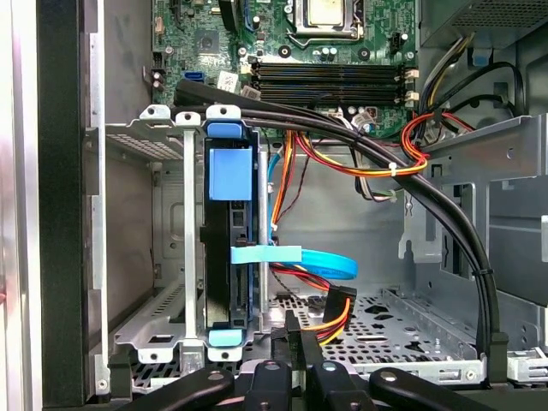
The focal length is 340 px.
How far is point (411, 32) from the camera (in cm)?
32.0
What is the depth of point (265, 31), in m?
0.311
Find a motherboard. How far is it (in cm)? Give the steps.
Pixel: (331, 55)
Opposite edges: (151, 68), (408, 68)
Size in the image = 408 − 151 = 257 px
Physical size ≈ 23.1 cm
Distance from the camera = focal length × physical size / size in the image = 340 × 23.1 / 257 = 30.6 cm
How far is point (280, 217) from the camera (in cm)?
32.6
